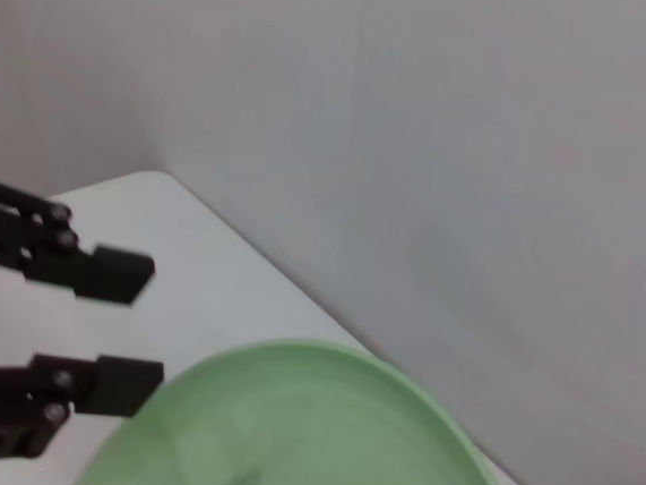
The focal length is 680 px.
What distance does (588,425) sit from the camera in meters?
0.39

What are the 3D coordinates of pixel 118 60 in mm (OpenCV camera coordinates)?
(-203, -181, 692)

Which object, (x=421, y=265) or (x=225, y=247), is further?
(x=225, y=247)

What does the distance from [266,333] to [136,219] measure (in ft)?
0.64

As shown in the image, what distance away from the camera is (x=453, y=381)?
0.47 m

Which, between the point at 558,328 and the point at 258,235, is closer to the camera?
the point at 558,328

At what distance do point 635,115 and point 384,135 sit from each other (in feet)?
0.54

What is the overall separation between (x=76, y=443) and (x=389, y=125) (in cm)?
29.1

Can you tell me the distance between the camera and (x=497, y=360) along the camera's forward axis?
431 millimetres

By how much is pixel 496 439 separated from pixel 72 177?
2.316 ft

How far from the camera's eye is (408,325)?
1.606ft

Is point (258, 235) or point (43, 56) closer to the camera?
point (258, 235)

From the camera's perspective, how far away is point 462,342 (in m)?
0.45

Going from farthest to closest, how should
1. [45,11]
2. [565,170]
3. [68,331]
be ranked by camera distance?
[45,11] > [68,331] > [565,170]

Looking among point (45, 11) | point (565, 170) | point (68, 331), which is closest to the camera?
point (565, 170)

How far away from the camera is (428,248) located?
1.446ft

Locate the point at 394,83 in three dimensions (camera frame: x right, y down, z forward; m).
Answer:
(0.042, -0.095, 0.406)

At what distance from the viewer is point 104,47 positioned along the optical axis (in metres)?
0.70

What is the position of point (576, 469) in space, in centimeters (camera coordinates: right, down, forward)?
(15.3, 13.7, 41.4)

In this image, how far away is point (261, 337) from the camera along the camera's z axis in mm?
546

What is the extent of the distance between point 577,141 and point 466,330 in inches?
6.32

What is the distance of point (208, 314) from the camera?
56.1cm

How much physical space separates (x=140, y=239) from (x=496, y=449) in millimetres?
359
